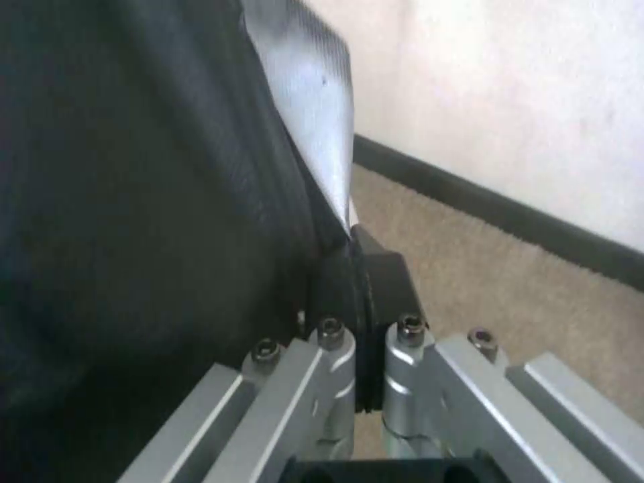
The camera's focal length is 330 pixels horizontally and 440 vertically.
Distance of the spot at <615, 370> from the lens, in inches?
~18.1 inches
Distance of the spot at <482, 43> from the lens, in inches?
~15.7 inches
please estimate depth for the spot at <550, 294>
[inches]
~19.8 inches
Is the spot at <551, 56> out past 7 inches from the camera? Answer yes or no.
yes
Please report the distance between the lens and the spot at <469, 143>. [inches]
~19.6 inches
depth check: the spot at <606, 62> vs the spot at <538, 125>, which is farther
the spot at <538, 125>
